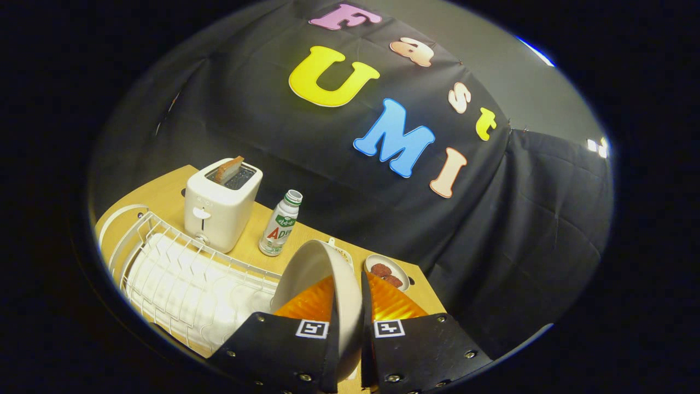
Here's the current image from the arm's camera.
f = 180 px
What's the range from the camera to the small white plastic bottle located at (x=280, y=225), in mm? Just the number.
344
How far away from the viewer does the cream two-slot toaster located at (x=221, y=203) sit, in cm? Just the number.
24.3
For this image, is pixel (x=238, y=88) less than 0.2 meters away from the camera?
No.
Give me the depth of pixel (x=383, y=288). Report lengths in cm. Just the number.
11.1
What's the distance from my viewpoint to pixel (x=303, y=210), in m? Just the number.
0.776
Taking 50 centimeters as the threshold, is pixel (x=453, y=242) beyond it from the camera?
Yes.
